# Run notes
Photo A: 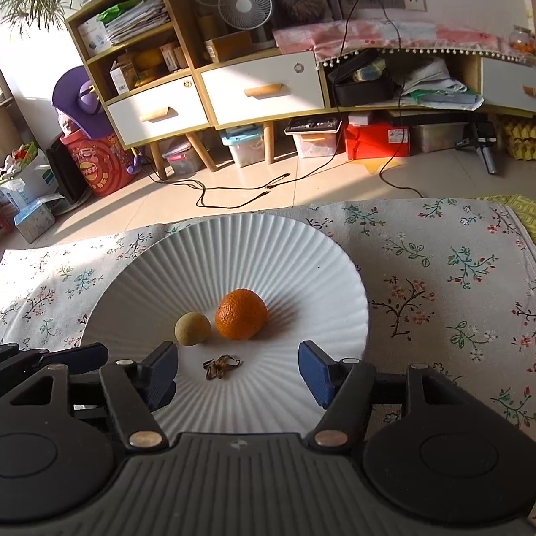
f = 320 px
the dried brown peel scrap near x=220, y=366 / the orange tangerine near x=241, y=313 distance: 41 millimetres
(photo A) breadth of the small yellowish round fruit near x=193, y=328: 27 millimetres
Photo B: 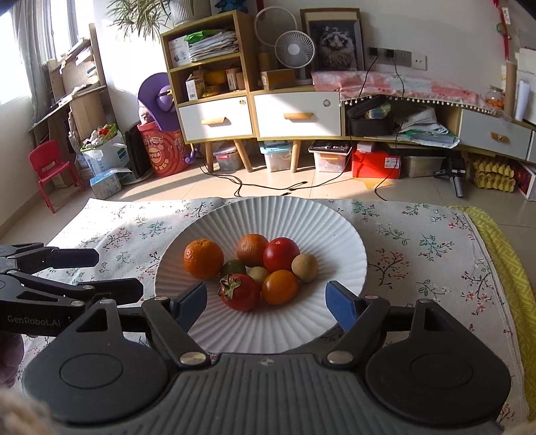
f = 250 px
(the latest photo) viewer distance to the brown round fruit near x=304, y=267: 224 millimetres
